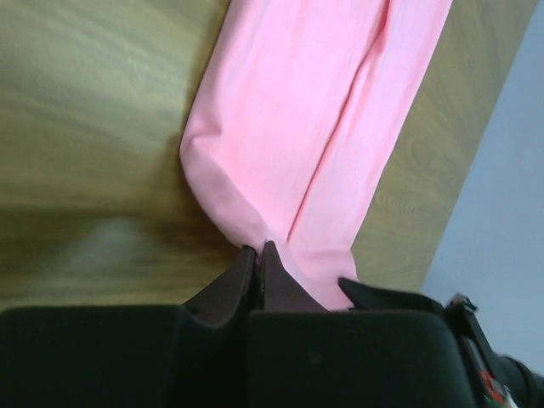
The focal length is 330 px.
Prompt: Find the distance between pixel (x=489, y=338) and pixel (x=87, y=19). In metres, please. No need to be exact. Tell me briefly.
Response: 0.80 meters

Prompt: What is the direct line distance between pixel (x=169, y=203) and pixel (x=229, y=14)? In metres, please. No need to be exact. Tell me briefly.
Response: They're about 0.10 meters apart.

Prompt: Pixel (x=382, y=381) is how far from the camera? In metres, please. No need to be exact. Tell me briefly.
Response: Somewhere near 0.03 meters.

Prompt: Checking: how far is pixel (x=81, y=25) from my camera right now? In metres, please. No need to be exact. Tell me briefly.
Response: It's 0.12 meters away.

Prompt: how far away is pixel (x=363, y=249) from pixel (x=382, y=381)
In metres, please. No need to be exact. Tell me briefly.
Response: Straight line: 0.36 meters.

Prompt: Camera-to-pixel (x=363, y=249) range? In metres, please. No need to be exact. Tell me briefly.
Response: It's about 0.38 meters away.

